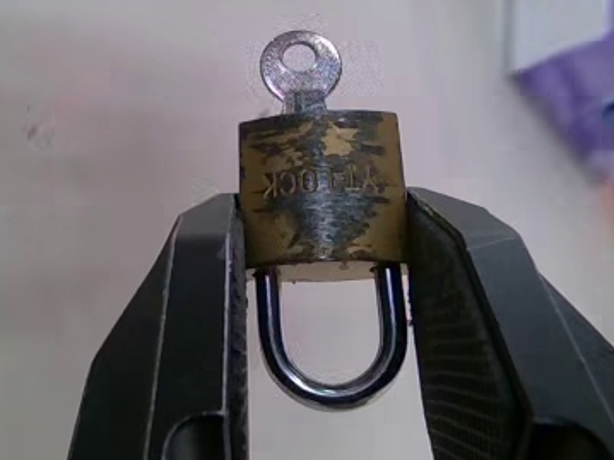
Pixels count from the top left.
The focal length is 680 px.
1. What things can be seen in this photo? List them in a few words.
Padlock, key, black gripper fingers, blurry purple item
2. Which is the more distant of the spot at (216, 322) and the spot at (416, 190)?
Looks like the spot at (416, 190).
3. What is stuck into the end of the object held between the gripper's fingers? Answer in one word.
Key
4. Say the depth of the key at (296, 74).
Maybe 10 centimeters.
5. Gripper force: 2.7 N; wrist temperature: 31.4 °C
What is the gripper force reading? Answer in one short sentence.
The gripper force is 2.7 N.
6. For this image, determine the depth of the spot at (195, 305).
About 7 centimeters.
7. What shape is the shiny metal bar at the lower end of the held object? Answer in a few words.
A U shape
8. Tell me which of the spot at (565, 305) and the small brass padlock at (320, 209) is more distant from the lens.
That's the small brass padlock at (320, 209).
